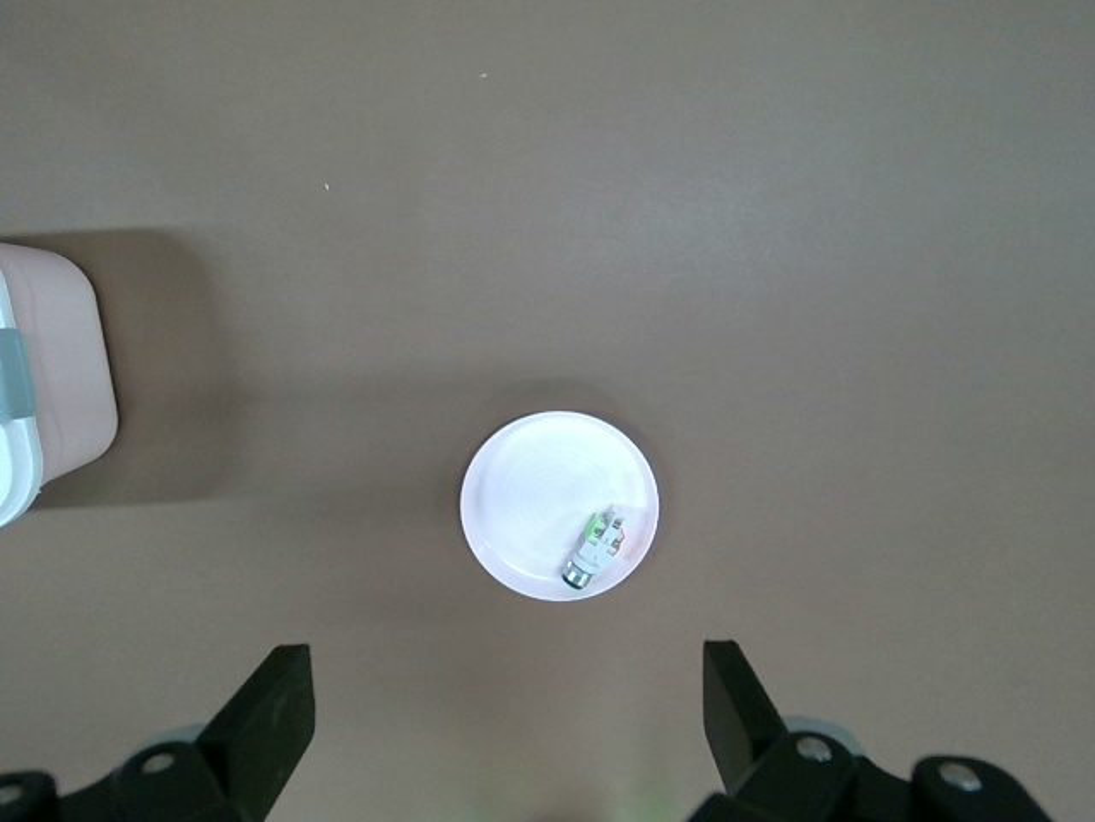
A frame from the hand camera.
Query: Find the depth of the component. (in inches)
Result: Roughly 23.8 inches.
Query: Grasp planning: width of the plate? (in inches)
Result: Roughly 7.3 inches.
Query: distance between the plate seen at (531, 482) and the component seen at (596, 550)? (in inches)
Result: Roughly 3.4 inches.
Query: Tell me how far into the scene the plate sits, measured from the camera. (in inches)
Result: Roughly 24.5 inches.
